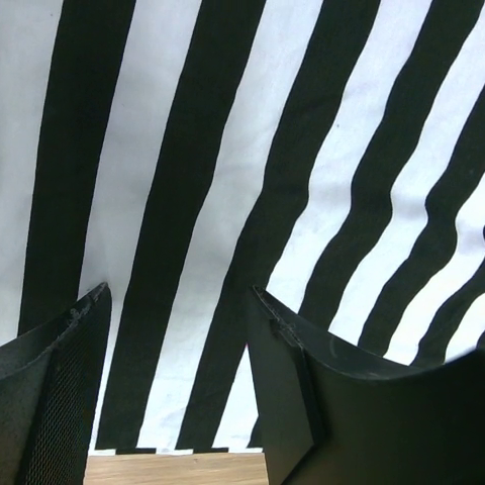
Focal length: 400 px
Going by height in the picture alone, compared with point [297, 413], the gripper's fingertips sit higher.
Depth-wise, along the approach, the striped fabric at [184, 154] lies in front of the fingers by 30 mm.
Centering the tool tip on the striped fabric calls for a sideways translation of 2 mm to the right.
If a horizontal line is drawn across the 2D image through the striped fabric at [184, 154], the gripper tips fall below it.
